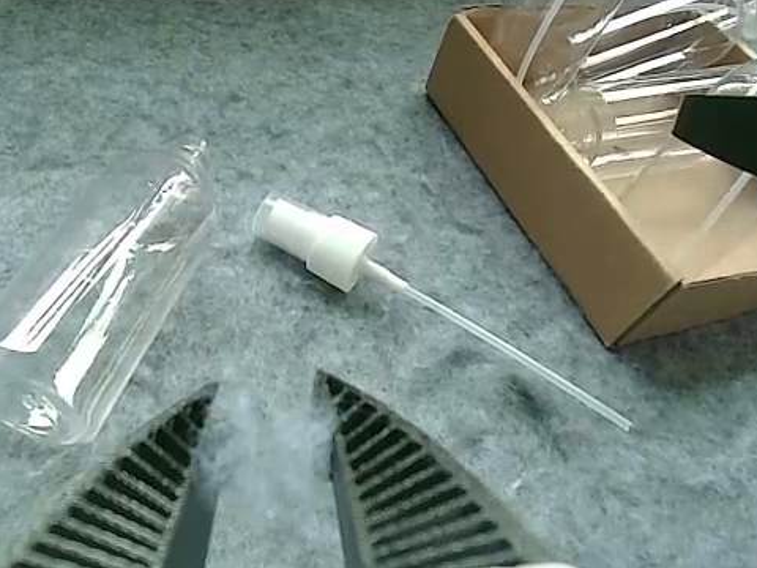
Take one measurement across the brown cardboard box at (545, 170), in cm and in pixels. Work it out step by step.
Real size ~ 16.0 cm
Endpoints: (428, 81), (734, 314)
Apparent size = sqrt((734 - 428)**2 + (314 - 81)**2) = 385 px
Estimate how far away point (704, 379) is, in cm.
26.3
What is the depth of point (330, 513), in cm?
20.1
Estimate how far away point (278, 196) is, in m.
0.28
